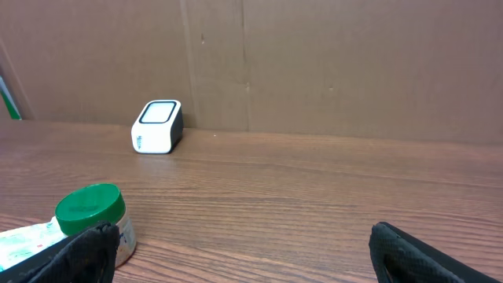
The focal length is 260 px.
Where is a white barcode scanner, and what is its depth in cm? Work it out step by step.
Position in the image: (158, 126)
Edge pixels: (133, 126), (182, 126)
Size in the image = 182 - 133 = 49 px
Real size ≈ 10.9 cm
Distance from the camera = focal length · real size / size in the image = 260 · 10.9 / 49 = 57.8 cm
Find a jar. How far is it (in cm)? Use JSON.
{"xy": [93, 204], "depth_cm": 27.8}
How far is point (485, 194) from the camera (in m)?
0.39
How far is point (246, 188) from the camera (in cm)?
43.6
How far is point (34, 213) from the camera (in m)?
0.40
